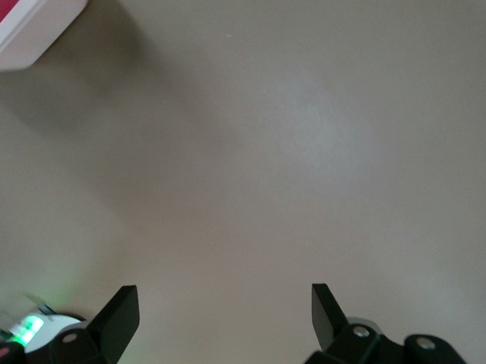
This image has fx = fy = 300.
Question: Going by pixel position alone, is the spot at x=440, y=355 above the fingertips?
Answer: no

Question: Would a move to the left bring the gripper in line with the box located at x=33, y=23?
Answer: yes

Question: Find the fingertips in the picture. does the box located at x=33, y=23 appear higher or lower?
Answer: higher

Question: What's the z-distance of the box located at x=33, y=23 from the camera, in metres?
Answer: 0.340 m

